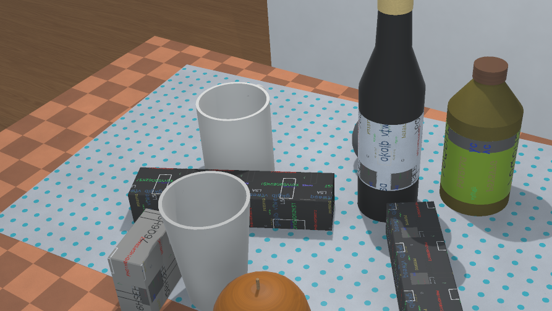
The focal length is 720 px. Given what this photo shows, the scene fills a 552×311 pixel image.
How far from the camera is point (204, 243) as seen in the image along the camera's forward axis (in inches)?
22.26

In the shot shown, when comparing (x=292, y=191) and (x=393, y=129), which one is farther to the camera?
(x=292, y=191)

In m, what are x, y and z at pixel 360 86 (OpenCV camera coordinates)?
(0.076, -0.062, 0.649)

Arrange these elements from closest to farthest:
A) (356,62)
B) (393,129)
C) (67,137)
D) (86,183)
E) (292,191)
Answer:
1. (393,129)
2. (292,191)
3. (86,183)
4. (67,137)
5. (356,62)

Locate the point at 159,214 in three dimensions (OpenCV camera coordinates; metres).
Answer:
(-0.103, 0.052, 0.635)

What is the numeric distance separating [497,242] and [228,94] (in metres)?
0.311

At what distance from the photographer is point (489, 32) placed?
1124 mm

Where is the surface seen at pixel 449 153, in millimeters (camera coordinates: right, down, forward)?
(167, -2, 690)

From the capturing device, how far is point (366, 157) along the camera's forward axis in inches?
26.65

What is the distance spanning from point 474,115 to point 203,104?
0.897 ft

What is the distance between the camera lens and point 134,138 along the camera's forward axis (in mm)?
855

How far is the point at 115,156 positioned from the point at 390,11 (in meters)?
0.384

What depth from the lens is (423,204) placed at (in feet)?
2.195

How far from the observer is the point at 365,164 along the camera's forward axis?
0.682 m

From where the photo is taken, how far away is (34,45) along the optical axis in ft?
8.080

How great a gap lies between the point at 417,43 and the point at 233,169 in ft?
1.914

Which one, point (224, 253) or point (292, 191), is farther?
point (292, 191)

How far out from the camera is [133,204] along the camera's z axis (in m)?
0.715

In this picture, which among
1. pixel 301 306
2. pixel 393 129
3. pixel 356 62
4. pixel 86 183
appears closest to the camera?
pixel 301 306

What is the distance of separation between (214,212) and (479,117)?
25.3 cm

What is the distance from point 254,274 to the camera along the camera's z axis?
1.853 ft

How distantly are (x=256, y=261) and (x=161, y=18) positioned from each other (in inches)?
80.10
